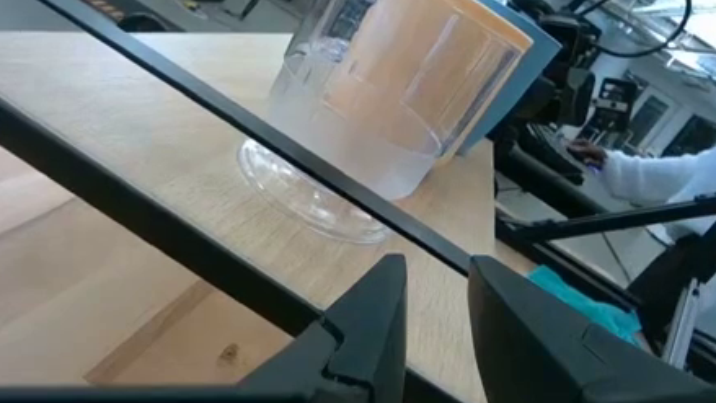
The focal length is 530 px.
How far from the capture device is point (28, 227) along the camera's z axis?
0.987 ft

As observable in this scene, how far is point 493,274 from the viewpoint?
9.2cm

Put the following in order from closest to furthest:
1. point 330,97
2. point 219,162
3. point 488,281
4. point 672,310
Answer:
point 488,281
point 219,162
point 330,97
point 672,310

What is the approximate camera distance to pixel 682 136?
372.4cm

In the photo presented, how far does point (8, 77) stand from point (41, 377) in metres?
0.147

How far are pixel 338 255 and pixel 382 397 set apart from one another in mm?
111

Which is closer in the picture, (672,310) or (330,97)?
(330,97)

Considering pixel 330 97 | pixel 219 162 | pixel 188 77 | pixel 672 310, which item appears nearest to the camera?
pixel 188 77

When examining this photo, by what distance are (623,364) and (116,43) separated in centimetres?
13.2

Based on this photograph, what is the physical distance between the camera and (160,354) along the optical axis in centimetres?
27.7

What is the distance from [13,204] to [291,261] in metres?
0.233

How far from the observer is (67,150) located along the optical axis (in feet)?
0.478

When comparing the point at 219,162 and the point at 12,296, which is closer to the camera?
the point at 219,162

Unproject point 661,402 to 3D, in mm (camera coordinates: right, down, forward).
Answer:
(25, 16, 42)

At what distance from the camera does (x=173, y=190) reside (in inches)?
6.05

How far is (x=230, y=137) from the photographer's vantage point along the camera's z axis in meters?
0.197

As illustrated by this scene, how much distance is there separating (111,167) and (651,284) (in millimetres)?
783

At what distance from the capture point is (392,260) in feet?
0.327

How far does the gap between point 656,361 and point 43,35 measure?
20.2 cm

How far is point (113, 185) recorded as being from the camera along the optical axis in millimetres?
146

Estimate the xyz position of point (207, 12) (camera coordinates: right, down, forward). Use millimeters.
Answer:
(-903, -1146, 3214)

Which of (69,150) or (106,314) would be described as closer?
(69,150)

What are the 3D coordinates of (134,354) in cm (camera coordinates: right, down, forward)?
(-11.0, 7.6, 27.0)
